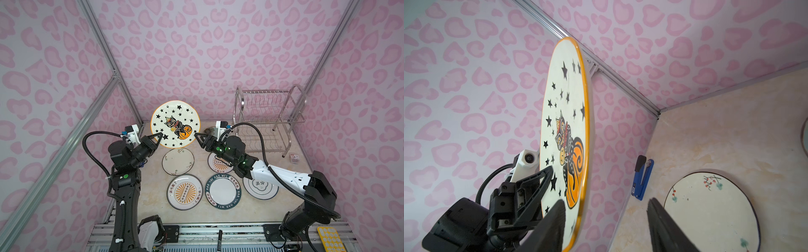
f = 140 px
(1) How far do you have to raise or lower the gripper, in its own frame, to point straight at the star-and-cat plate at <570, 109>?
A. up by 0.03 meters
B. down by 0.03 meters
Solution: A
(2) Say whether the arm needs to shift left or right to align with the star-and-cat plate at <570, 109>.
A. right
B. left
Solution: B
